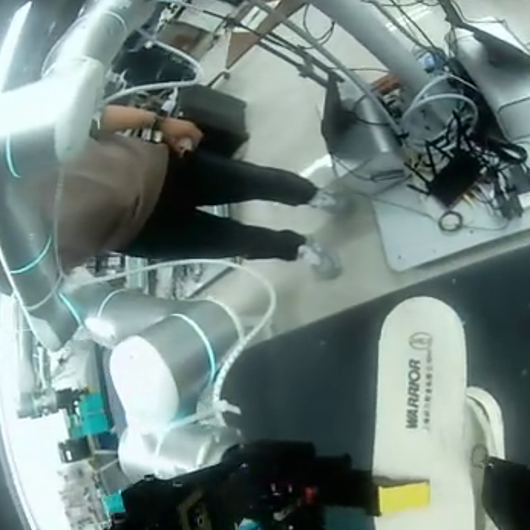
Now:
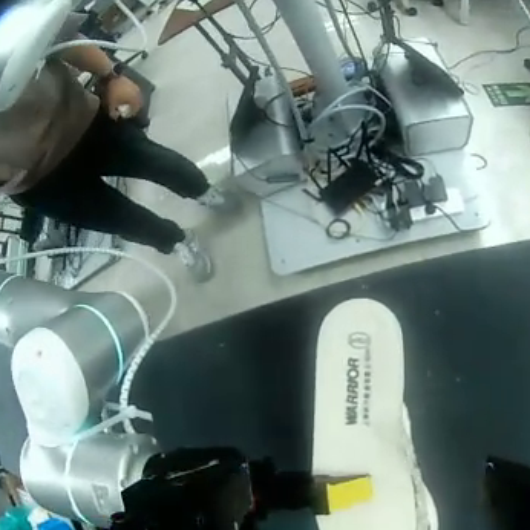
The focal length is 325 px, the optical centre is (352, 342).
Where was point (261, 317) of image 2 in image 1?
[358, 315]
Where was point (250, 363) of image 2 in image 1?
[349, 360]
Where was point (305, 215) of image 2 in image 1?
[416, 210]
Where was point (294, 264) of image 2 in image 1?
[412, 259]
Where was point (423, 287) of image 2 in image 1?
[514, 277]
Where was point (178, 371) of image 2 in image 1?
[284, 367]
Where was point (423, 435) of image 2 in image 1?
[513, 439]
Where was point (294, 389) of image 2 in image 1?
hidden
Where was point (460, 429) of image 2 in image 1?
out of view
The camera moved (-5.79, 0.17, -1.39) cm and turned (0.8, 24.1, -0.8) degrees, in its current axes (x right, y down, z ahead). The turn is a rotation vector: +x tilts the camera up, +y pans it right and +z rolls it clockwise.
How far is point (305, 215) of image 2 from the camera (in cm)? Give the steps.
Match in image 1: (416, 210)
Lens distortion: too large to triangulate
Depth by eye ≈ 117.0 cm
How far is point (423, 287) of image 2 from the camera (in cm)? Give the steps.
Match in image 1: (514, 277)
Lens distortion: too large to triangulate
Depth by eye ≈ 41.7 cm
